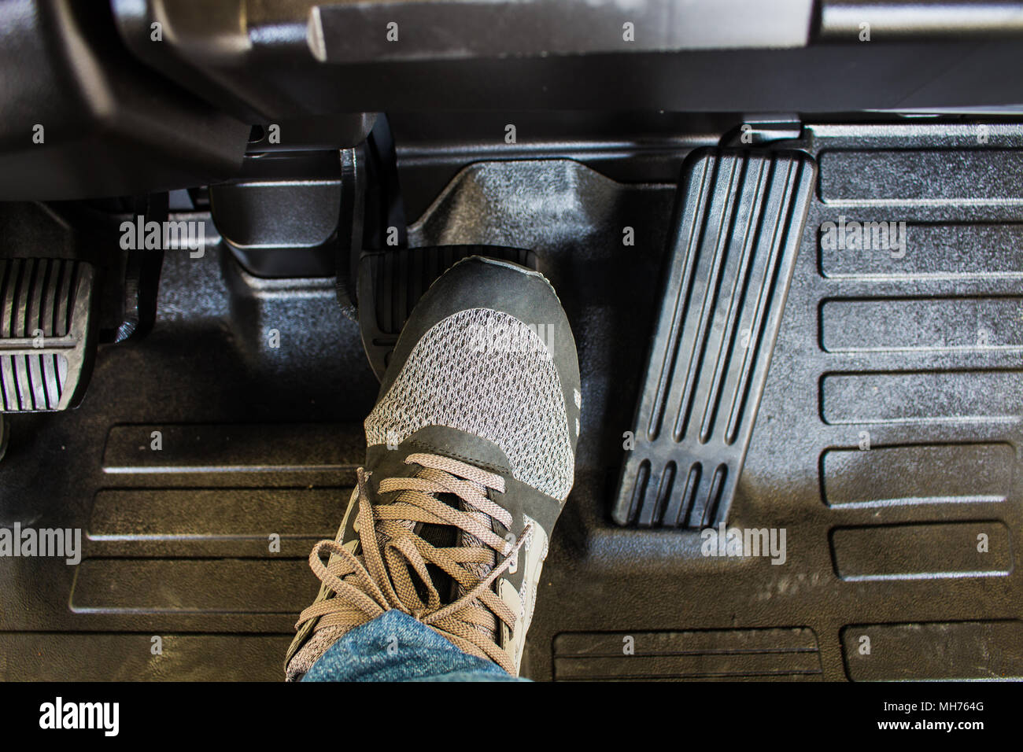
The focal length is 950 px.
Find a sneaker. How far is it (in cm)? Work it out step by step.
Pixel: (456, 472)
Opposite edges: (300, 677), (527, 269)
Size in pixels = sqrt((527 - 300)^2 + (677 - 269)^2) = 467 px
Actual size: about 23.0 cm
Depth = focal length * actual size / size in pixels = 950 * 23.0 / 467 = 46.8 cm
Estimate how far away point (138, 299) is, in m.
0.542
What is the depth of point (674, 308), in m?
0.512
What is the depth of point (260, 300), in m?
0.582
